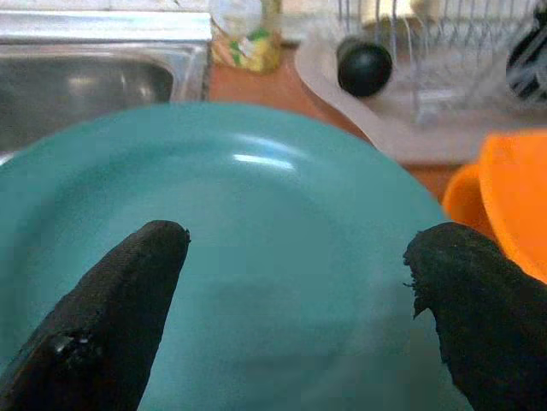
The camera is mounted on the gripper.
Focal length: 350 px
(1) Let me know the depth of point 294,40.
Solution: 451 mm
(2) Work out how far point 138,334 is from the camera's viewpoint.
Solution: 72 mm
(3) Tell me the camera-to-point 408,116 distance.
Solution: 292 mm
